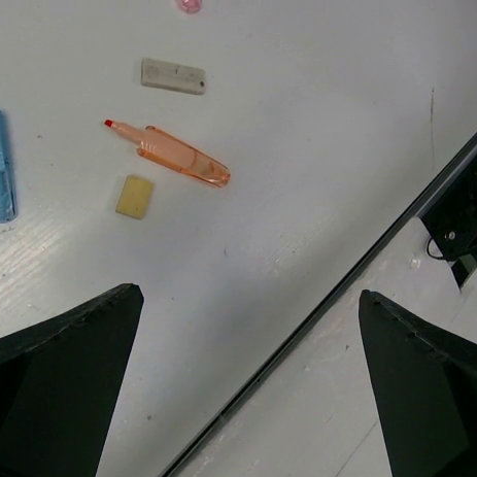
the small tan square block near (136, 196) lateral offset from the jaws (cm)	left by 10
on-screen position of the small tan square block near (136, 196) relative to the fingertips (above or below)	above
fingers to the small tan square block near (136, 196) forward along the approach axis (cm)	17
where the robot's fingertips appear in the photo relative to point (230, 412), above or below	above
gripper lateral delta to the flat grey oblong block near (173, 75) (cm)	left by 7
